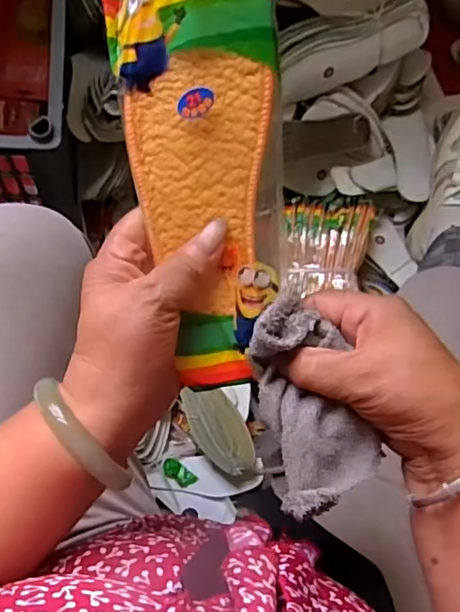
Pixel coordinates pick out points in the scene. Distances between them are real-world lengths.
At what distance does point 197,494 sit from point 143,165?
57.0 cm

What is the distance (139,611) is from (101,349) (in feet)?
0.410

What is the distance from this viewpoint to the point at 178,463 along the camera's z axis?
775mm

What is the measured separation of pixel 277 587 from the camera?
267 mm

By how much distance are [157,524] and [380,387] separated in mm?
180

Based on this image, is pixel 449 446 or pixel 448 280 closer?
pixel 449 446

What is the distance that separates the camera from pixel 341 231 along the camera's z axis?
2.861 ft

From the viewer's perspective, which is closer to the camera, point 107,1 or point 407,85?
point 107,1

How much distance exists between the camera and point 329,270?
0.859 meters

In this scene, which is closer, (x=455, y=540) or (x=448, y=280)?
(x=455, y=540)

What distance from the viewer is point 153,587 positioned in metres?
0.275

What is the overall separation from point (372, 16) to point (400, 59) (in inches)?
4.00

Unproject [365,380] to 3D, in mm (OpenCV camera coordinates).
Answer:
(67, 40, 287)

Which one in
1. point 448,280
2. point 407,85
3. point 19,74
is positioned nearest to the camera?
point 448,280

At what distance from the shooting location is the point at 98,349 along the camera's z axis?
0.900ft

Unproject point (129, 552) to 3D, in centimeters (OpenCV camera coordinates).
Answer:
(-5.7, 14.1, 29.5)

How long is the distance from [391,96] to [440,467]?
2.747 feet

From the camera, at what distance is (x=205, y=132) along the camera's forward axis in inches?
11.67

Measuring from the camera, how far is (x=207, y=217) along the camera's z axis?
0.306 m

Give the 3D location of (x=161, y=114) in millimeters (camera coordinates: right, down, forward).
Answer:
(-35, -89, 294)

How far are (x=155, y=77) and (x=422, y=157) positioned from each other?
30.80 inches

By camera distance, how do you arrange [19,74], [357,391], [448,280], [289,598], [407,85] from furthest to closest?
1. [407,85]
2. [19,74]
3. [448,280]
4. [357,391]
5. [289,598]

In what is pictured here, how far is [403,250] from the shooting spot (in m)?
0.950
